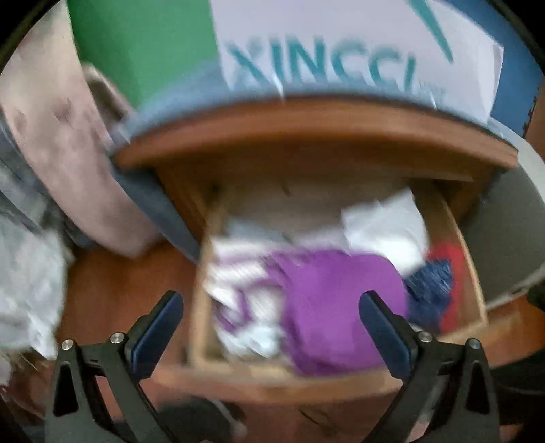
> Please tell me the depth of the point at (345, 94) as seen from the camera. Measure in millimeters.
119 millimeters
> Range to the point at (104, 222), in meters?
0.471 meters
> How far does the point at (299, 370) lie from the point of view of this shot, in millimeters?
150 millimeters
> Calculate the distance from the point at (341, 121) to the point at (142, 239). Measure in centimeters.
65.6 centimeters
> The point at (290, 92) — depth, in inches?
4.7 inches
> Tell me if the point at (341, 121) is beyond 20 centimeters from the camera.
no
